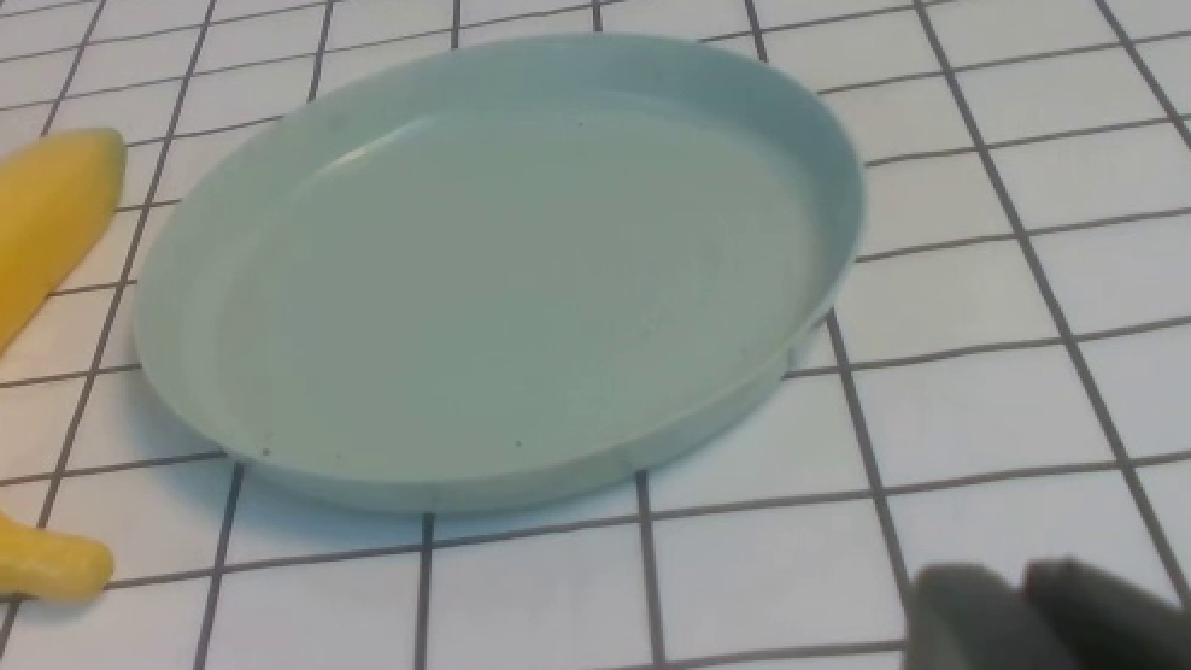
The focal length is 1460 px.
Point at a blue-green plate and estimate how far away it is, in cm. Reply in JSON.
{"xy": [505, 273], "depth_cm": 40.7}
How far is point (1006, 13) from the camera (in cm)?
46.0
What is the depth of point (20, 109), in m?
0.56
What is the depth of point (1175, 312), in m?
0.34
